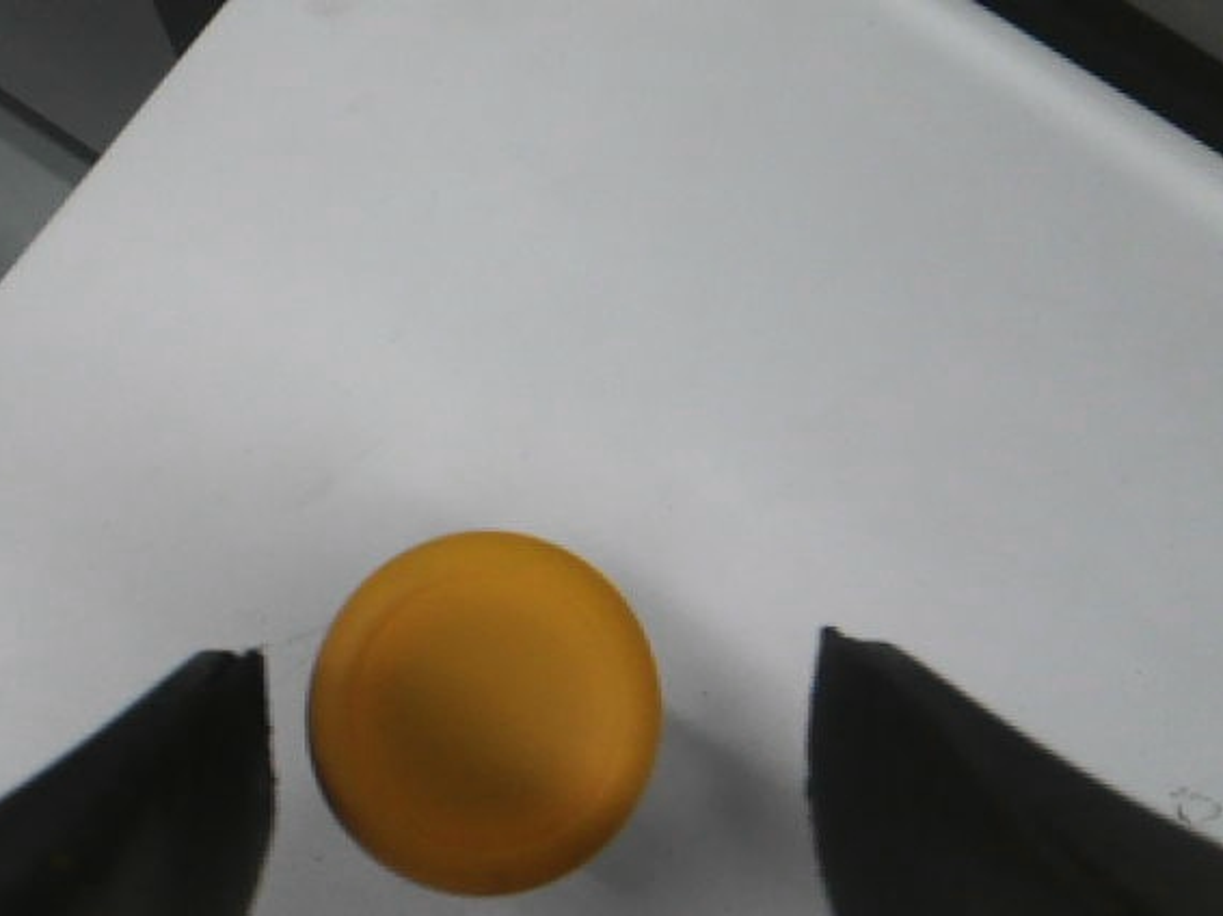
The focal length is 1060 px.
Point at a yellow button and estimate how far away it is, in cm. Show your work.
Pixel: (482, 703)
Edges: (485, 532), (485, 893)
Size in the image = 893 - 532 = 361 px
Real size ~ 3.8 cm
Depth = focal length * real size / size in the image = 1060 * 3.8 / 361 = 11.2 cm
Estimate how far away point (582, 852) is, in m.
0.114
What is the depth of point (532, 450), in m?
0.199
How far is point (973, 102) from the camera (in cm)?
22.0
